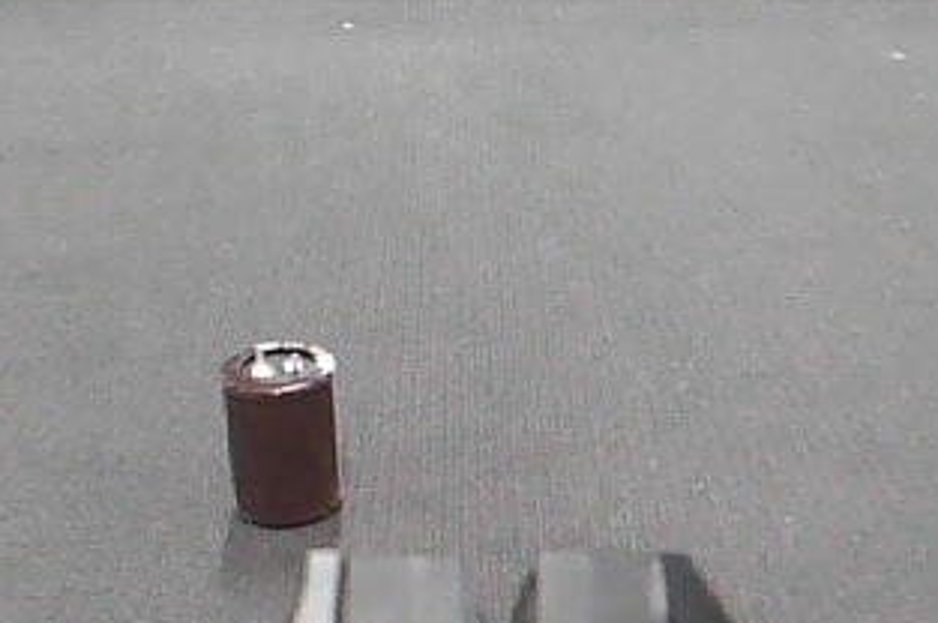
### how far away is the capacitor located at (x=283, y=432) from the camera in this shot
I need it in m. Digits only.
0.386

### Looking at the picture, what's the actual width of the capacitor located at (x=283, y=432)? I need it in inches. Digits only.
1.1

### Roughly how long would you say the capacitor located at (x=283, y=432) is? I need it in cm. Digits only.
5.0

